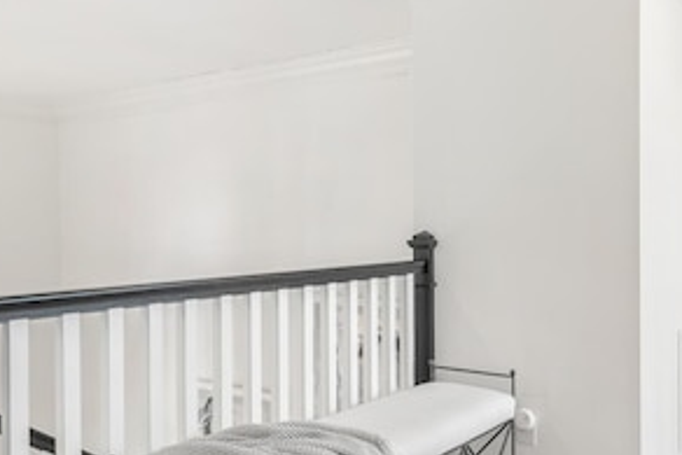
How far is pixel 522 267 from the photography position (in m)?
2.96

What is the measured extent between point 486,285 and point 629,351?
663 mm

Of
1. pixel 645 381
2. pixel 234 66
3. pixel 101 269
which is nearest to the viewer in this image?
pixel 645 381

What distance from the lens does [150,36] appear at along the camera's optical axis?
15.7 ft

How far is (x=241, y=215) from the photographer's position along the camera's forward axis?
5.90 meters

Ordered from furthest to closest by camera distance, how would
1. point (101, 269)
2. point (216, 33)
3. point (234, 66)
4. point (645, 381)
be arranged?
1. point (101, 269)
2. point (234, 66)
3. point (216, 33)
4. point (645, 381)

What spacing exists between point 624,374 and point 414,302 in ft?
3.08

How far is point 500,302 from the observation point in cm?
301

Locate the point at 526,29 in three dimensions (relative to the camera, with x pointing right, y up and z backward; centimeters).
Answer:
(76, 80, -295)

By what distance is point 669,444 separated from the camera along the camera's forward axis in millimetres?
2858

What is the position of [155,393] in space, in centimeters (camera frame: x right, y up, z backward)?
(-52, -48, -220)

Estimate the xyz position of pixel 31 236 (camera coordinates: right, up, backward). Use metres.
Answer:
(-2.72, -0.11, -7.16)

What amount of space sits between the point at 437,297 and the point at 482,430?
79cm

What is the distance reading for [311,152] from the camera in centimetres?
544

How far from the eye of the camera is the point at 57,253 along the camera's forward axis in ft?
24.0

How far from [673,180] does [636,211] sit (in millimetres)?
474

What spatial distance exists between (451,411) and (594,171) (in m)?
1.07

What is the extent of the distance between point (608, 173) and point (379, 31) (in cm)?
219

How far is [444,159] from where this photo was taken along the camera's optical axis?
322 cm

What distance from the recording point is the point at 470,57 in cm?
313

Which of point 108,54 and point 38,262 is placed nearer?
point 108,54

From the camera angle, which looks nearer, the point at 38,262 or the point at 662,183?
the point at 662,183

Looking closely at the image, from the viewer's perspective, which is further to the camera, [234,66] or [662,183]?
[234,66]
